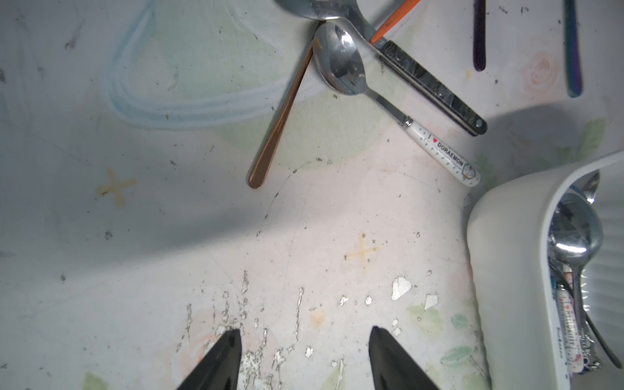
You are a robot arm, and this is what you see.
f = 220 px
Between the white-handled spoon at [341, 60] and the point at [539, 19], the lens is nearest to the white-handled spoon at [341, 60].
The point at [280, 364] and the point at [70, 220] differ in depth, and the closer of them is the point at [70, 220].
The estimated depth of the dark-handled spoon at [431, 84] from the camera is 17.7 centimetres.
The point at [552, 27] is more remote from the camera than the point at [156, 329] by 5.5 centimetres.
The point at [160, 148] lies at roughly 14.9 centimetres from the camera.
